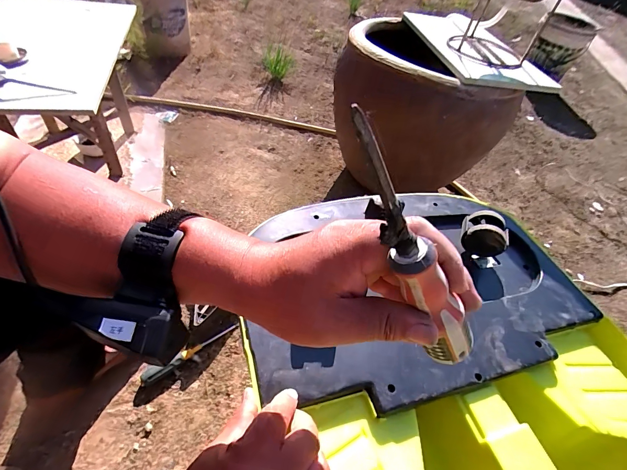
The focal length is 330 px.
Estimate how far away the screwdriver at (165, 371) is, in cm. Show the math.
Opposite edges: (140, 378), (237, 327)
Actual span across the line of sight ≈ 24.2 cm
Apparent span = √((237 − 140)² + (378 − 327)²) = 110 px
Distance from the camera = focal length × actual span / apparent span = 330 × 24.2 / 110 = 72.6 cm
